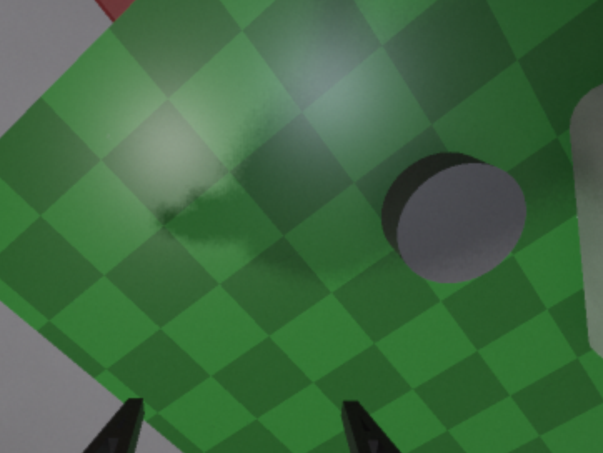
Work out how much farther point (323, 450) lies from the camera than the cylinder located at (453, 217) does. Give it in centimeters. Number only.
7.0
Is point (180, 30) at less than 40 centimetres from the camera? True or false?
True
Estimate the distance between the camera and point (600, 139). Give it in centimeters. Number only.
21.7
I want to know how far point (284, 253) is from the camera. Give it in centimeters. Number only.
23.5
From the camera's point of view, which is nearer: point (80, 169) or point (438, 410)?
point (80, 169)
